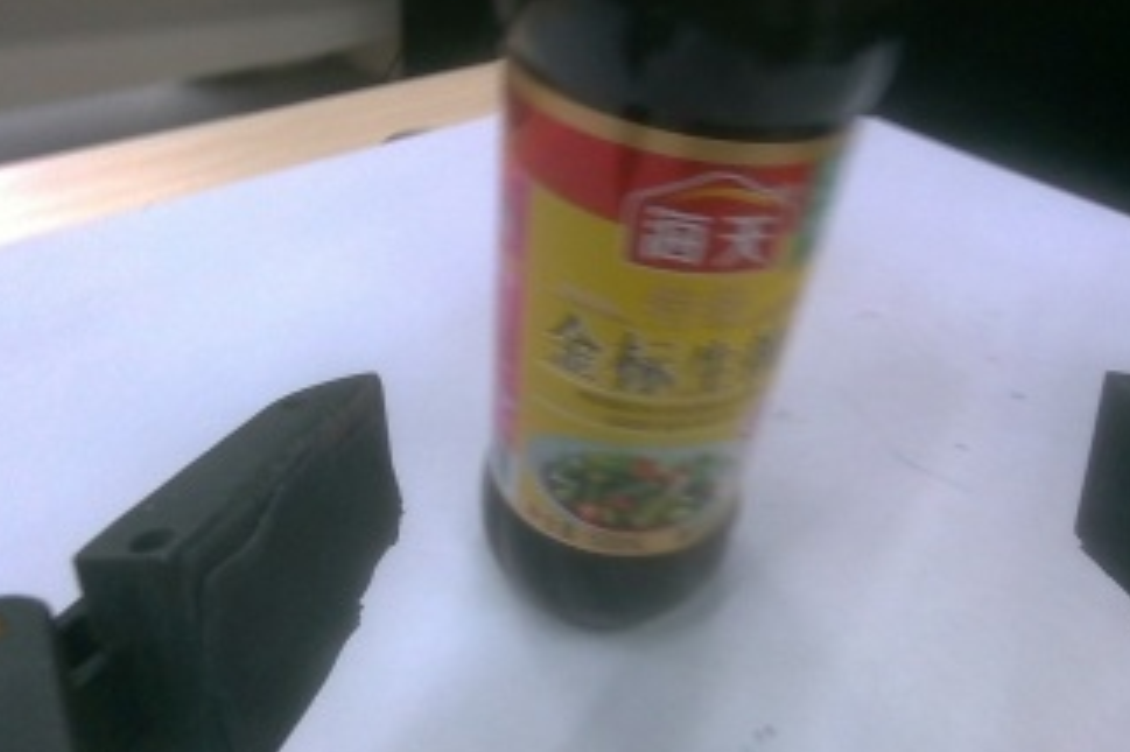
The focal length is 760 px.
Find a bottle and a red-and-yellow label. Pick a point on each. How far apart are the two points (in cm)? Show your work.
Bottle: at (704, 50), depth ≈ 9.7 cm
Red-and-yellow label: at (659, 222), depth ≈ 11.4 cm
Offset in the image plane ≈ 2.0 cm
Depth offset = 11.4 - 9.7 = 1.7 cm
Distance = √(offset in the image plane² + depth offset²) = √(2.0² + 1.7²) = 2.6 cm
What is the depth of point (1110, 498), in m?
0.089
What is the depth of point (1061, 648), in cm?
20.8
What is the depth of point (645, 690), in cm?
18.0
